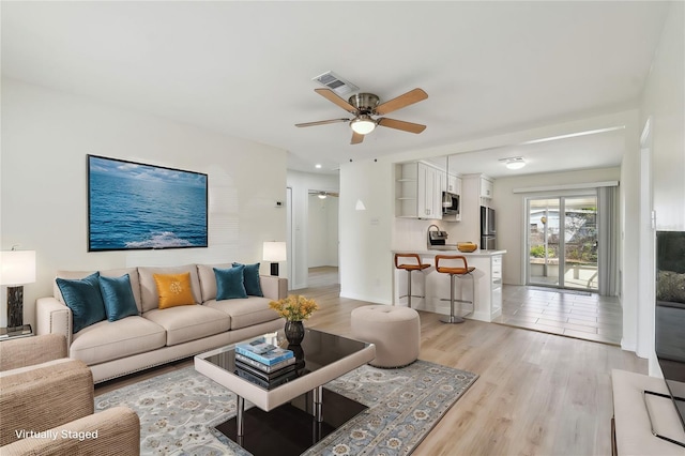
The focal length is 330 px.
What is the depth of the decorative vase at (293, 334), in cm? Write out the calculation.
Endpoints: (294, 320), (294, 345)
Actual size ≈ 18.8 cm
Size in pixels = 345 - 320 = 25 px
Depth = focal length × actual size / size in pixels = 330 × 18.8 / 25 = 248.2 cm
